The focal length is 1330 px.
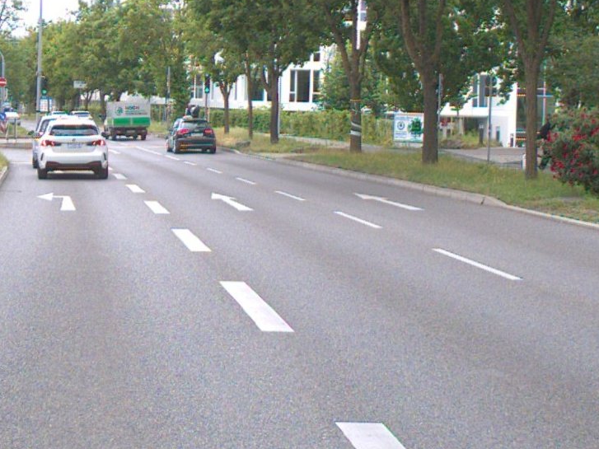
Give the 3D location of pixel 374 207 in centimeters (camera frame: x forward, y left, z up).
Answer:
(2393, -131, 30)

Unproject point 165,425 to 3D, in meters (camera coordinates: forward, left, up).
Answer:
(6.56, 0.66, -0.94)

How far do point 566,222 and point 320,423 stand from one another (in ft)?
47.5

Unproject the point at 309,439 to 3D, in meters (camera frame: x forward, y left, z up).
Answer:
(6.66, -0.04, -1.00)

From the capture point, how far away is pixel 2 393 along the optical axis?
292 inches

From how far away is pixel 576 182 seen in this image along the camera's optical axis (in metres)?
24.8

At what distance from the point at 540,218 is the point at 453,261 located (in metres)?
6.67

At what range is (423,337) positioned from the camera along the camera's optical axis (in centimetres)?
992

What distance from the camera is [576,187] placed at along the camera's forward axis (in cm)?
2637

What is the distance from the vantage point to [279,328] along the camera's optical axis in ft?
33.2

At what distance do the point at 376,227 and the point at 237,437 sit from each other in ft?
43.0

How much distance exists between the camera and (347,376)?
8278mm

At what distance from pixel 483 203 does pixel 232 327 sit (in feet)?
50.0

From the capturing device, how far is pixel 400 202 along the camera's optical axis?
2496cm

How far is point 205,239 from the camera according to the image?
17583 mm

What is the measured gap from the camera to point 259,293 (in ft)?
39.7
